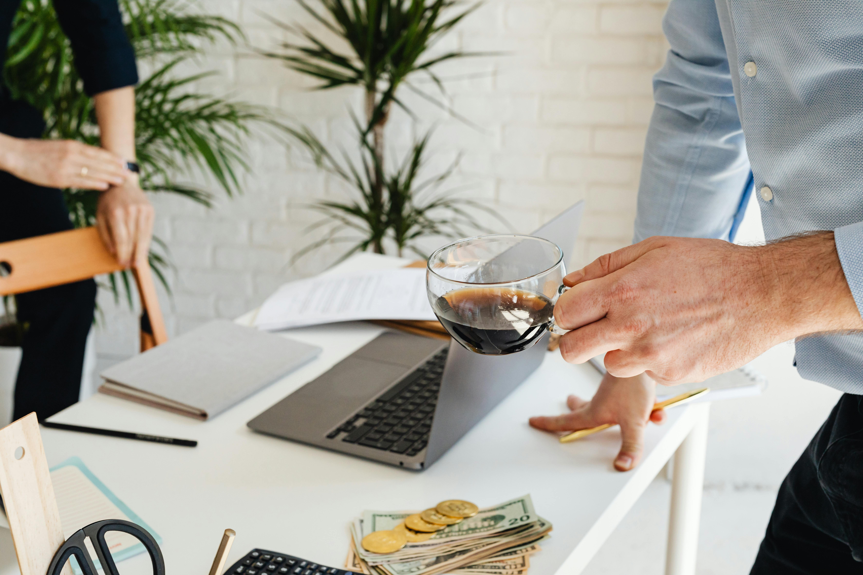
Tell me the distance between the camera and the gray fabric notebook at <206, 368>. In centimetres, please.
120.2cm.
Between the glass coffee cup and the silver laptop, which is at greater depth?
The silver laptop.
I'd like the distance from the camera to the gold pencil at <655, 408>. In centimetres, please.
107.7cm.
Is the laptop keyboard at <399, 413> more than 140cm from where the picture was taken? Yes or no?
No.
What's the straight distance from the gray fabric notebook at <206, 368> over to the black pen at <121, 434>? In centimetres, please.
14.5cm.
